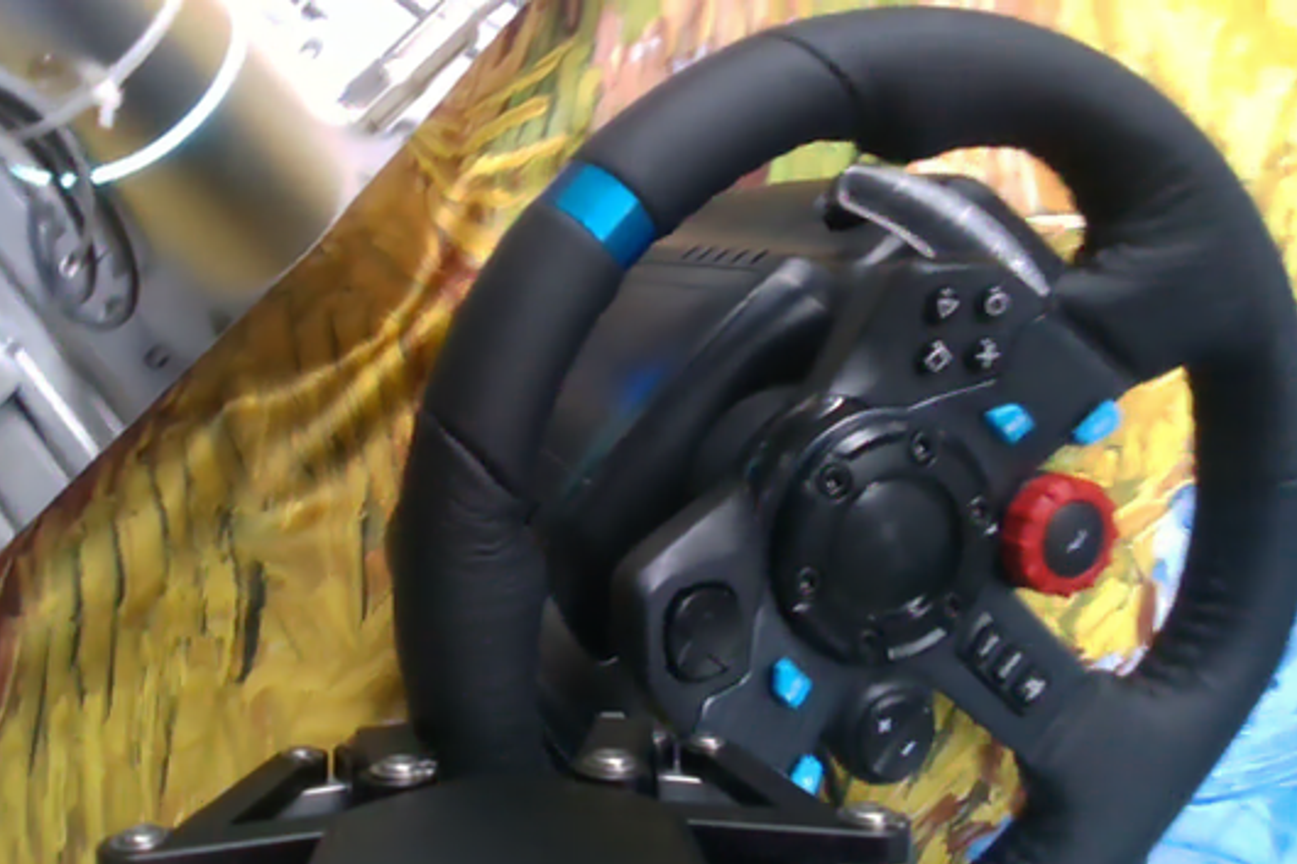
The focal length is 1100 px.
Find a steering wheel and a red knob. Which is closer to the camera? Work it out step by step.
Steering wheel: at (916, 84), depth ≈ 25.3 cm
Red knob: at (1058, 534), depth ≈ 28.9 cm
Comparison: 25.3 < 28.9
Answer: steering wheel
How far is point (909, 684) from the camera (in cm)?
28.9
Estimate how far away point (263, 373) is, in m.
0.509
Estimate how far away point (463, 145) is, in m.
0.542
